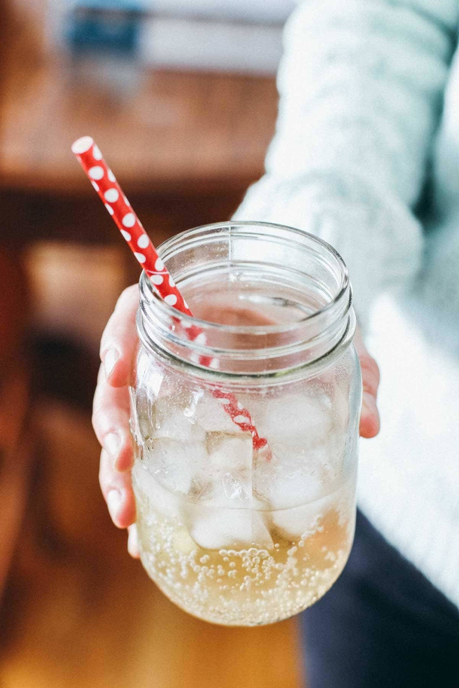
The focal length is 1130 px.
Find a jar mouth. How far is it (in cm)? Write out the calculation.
Position in the image: (253, 271)
Endpoints: (142, 294), (350, 292)
Size in the image = √((350 − 142)² + (294 − 292)²) = 208 px
True size ≈ 7.4 cm
Depth = focal length × true size / size in the image = 1130 × 7.4 / 208 = 40.2 cm
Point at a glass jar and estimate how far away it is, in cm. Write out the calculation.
Position in the image: (214, 459)
Endpoints: (241, 624), (253, 222)
Size in the image = √((253 − 241)² + (624 − 222)²) = 402 px
True size ≈ 14.0 cm
Depth = focal length × true size / size in the image = 1130 × 14.0 / 402 = 39.4 cm
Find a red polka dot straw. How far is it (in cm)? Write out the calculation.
Position in the image: (148, 260)
Endpoints: (80, 139), (259, 447)
Size in the image = √((259 − 80)² + (447 − 139)²) = 356 px
True size ≈ 11.5 cm
Depth = focal length × true size / size in the image = 1130 × 11.5 / 356 = 36.5 cm
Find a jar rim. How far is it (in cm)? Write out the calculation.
Position in the image: (248, 330)
Endpoints: (142, 271), (351, 290)
Size in the image = √((351 − 142)² + (290 − 271)²) = 210 px
True size ≈ 6.8 cm
Depth = focal length × true size / size in the image = 1130 × 6.8 / 210 = 36.6 cm
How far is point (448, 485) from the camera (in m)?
0.45
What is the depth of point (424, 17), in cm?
51.6
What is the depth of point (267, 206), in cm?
47.7
